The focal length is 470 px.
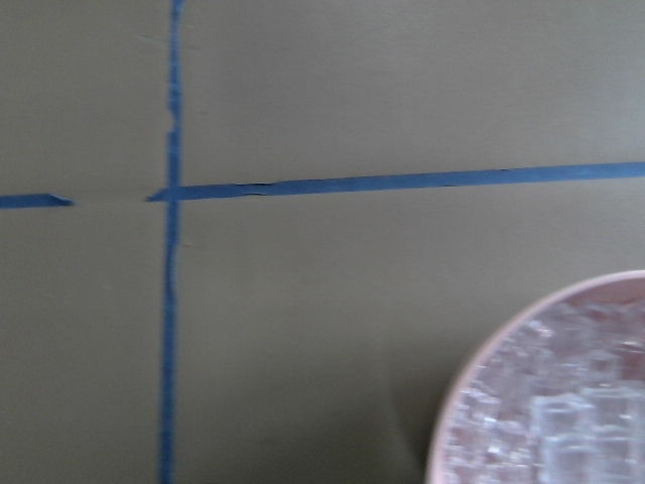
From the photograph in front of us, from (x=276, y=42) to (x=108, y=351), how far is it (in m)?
0.248

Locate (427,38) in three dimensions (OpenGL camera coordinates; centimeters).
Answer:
(7.3, 14.2, -32.8)

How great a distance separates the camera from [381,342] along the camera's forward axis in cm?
31.3

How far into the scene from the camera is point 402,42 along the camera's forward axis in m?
0.328

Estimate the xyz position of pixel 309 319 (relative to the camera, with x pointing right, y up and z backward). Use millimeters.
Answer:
(-9, -54, -317)

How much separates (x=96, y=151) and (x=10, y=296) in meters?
0.120

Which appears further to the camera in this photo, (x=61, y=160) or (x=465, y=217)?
(x=61, y=160)

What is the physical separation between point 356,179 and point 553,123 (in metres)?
0.140

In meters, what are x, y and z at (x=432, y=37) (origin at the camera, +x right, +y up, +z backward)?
(0.077, 0.142, -0.327)

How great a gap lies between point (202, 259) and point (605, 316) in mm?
252

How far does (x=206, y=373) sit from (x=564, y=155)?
285mm

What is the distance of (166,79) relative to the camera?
0.337 metres

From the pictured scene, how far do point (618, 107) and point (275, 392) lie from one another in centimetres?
30.2

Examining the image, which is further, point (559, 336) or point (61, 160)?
point (61, 160)

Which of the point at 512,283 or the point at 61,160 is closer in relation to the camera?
the point at 512,283

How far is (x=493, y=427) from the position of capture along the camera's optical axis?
25.6 centimetres

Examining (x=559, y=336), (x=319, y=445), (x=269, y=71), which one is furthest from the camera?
(x=269, y=71)

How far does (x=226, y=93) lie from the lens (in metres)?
0.334

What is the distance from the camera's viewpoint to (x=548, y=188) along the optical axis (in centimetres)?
31.4

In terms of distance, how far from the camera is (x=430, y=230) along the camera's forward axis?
317mm

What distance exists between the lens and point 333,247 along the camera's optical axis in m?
0.320

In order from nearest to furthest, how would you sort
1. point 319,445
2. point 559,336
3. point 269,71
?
1. point 559,336
2. point 319,445
3. point 269,71

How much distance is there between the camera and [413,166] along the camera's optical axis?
0.321 metres
